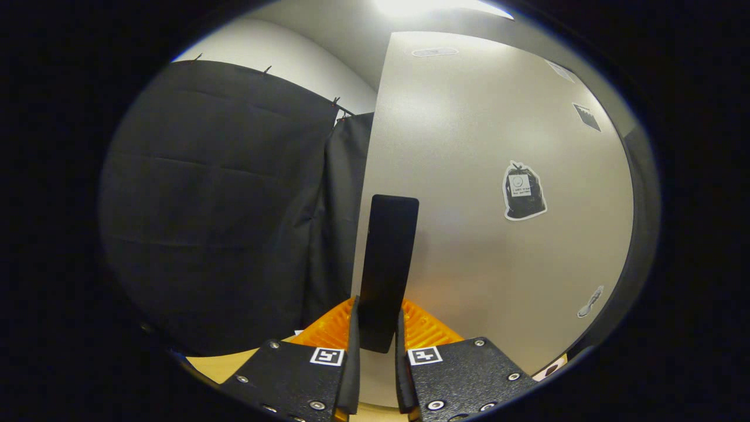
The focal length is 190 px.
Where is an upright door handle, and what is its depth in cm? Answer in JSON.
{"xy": [387, 269], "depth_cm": 11.3}
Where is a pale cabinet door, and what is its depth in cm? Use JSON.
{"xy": [498, 193], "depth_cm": 12.7}
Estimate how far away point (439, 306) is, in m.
0.14
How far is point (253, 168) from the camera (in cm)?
69.1
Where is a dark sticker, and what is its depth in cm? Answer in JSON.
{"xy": [523, 191], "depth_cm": 11.8}
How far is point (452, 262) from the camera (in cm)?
14.0
